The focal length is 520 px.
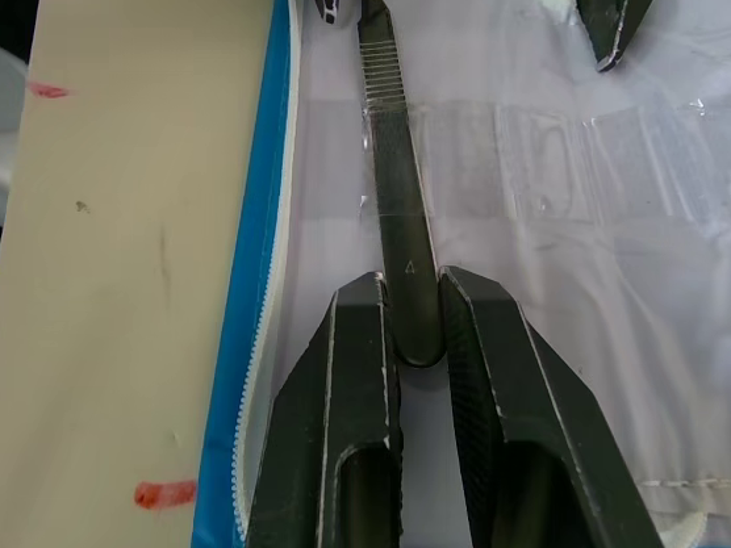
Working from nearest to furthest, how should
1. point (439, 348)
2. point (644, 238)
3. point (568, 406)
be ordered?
point (568, 406)
point (439, 348)
point (644, 238)

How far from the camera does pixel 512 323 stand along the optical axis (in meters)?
0.075

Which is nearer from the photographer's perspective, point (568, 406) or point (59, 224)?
point (568, 406)

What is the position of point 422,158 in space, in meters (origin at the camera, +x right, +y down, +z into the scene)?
(0.015, -0.029, 0.130)

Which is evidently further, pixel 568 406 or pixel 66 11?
pixel 66 11

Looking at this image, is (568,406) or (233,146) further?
(233,146)

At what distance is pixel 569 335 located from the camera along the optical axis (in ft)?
0.371

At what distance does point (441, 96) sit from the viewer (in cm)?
13.8

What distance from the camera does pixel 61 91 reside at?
0.143 metres

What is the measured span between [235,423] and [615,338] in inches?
3.29

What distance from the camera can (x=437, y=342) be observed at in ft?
0.335

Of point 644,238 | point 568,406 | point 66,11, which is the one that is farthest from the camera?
point 66,11

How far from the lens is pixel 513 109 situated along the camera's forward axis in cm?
13.9

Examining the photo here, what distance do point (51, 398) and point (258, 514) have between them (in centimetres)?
7.8

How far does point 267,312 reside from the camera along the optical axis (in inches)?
4.38

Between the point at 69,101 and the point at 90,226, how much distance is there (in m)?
0.043

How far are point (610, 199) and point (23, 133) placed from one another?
157 mm

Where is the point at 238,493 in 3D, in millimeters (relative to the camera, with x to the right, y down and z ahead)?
(-25, 43, 101)

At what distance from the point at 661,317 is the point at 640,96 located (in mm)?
64

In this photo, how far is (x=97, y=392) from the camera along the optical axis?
111 mm

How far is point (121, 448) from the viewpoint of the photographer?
107 millimetres

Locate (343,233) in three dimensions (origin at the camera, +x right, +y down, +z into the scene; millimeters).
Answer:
(-5, -10, 120)

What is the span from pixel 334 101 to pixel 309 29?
26 mm
